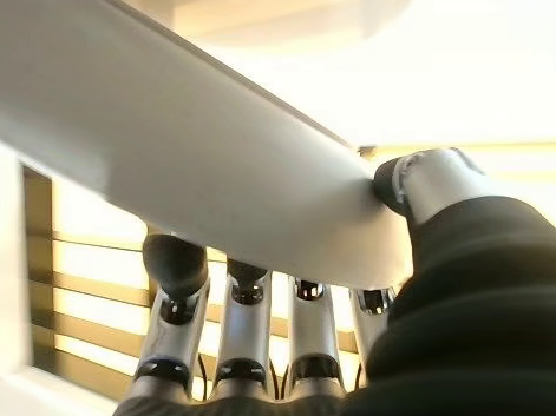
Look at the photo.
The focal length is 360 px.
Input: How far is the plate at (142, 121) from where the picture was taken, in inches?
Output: 3.0
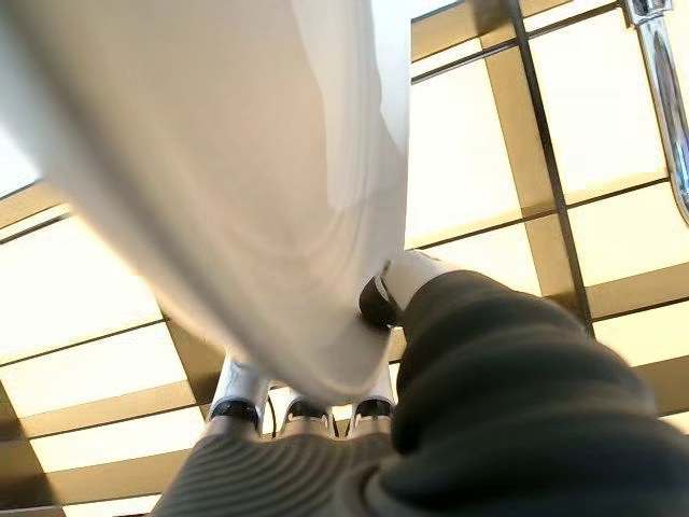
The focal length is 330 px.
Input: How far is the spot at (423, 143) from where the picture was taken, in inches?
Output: 17.6
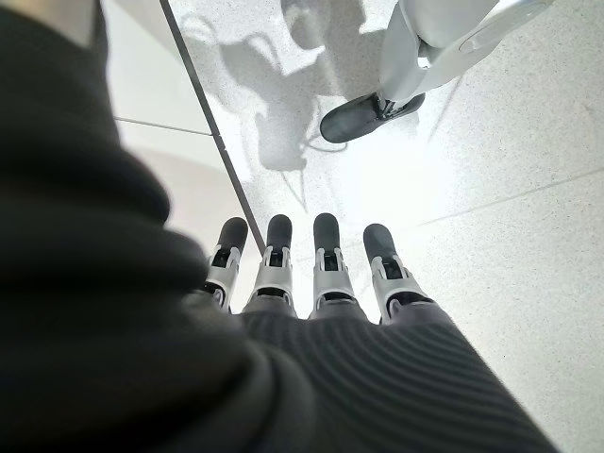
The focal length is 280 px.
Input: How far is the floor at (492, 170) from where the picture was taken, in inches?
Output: 18.5
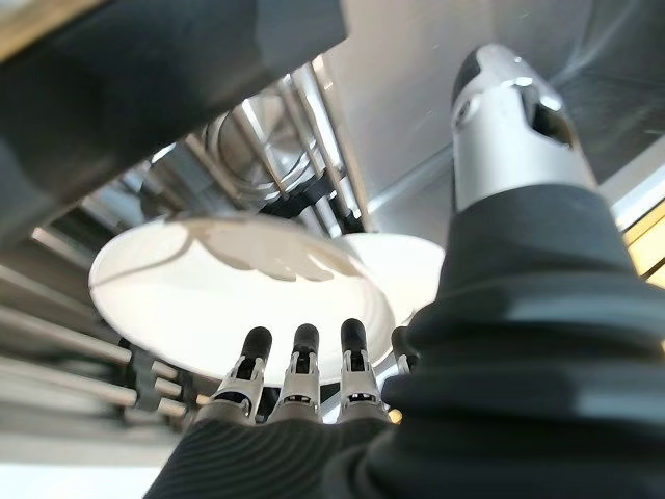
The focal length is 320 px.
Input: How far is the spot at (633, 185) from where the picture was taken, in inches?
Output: 15.4
